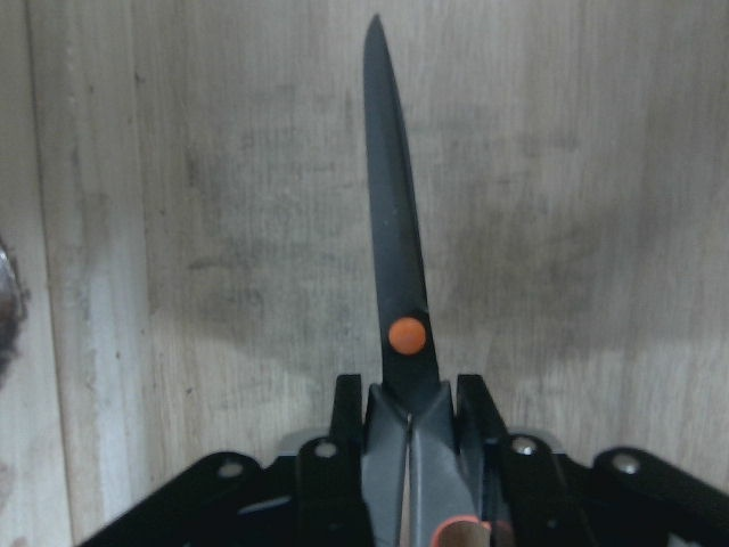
Question: I'd like to know the distance between the surface at 670,362 and the surface at 155,220. Tell me briefly.
Answer: Just about 17.2 cm.

Question: How far is the surface at 513,291 located from the surface at 681,112? Tell me briefly.
Answer: About 7.5 cm, straight-line.

Question: Determine the distance from the surface at 607,290 to the surface at 343,383. Answer in a sentence.
Answer: The distance is about 9.1 cm.

Question: Measured from the camera, is the surface at 57,139 farther than the surface at 513,291? Return a boolean.
Answer: False

Question: What's the camera's distance to the surface at 155,220? Answer in a sentence.
Answer: Its depth is about 16.6 cm.

Question: Which sits in front relative to the camera, the surface at 670,362 or the surface at 343,383? Answer in a sentence.
Answer: The surface at 343,383 is nearer the lens.

Question: Tell me the distance from the viewpoint to the surface at 607,290. Tell me briefly.
Answer: About 17.1 cm.

Question: Give me the range from the camera to the surface at 681,112. Tell me briefly.
Answer: About 16.3 cm from the camera.

